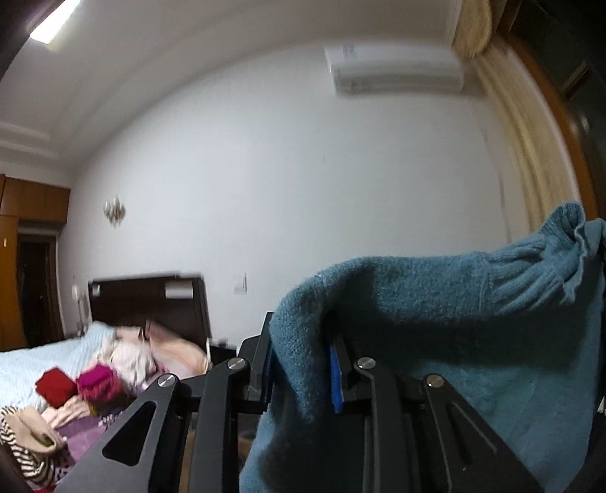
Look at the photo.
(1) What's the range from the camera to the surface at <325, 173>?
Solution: Roughly 113.9cm from the viewpoint.
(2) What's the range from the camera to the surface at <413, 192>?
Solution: Roughly 102.7cm from the viewpoint.
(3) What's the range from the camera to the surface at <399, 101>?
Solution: Roughly 98.5cm from the viewpoint.
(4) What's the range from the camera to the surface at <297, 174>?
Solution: Roughly 117.8cm from the viewpoint.
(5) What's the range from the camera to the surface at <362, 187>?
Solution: Roughly 109.5cm from the viewpoint.
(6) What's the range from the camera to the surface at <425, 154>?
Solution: Roughly 98.6cm from the viewpoint.
